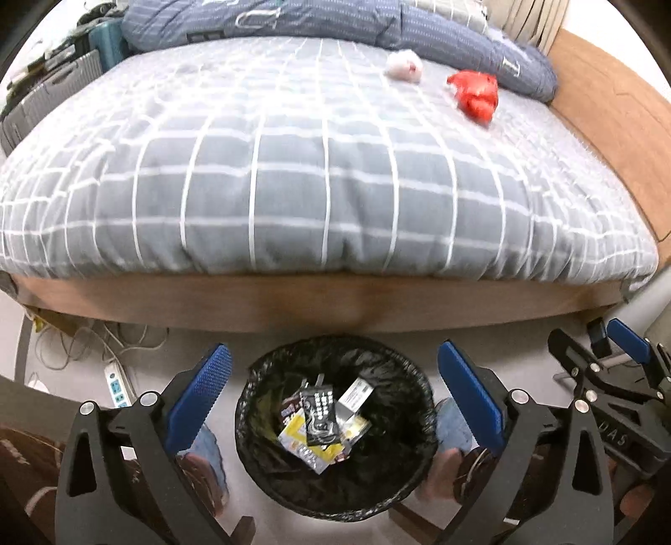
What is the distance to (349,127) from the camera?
0.181m

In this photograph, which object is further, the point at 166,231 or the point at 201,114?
the point at 201,114

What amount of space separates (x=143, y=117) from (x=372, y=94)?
0.253 metres

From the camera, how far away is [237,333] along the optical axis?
0.603 meters

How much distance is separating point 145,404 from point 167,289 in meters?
0.206

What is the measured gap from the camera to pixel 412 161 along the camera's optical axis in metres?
0.170

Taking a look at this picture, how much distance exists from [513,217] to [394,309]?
17.4 cm

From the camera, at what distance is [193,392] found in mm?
75

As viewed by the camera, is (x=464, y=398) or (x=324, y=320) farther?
(x=324, y=320)

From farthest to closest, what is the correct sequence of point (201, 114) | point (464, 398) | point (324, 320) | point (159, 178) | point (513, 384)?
point (513, 384)
point (324, 320)
point (201, 114)
point (159, 178)
point (464, 398)

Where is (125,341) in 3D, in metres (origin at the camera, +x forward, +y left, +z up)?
(0.530, 0.581, -0.185)

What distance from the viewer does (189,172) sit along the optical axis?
0.481 feet

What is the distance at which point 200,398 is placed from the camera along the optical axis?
0.258ft

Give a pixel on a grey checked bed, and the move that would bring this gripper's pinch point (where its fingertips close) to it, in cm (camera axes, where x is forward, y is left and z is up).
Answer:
[327, 168], offset (3.1, 0.3, 10.6)

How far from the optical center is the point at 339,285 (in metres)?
0.246

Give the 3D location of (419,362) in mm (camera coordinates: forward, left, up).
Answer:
(625, -226, -227)

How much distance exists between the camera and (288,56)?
0.333 m

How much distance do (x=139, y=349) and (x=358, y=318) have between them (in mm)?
611
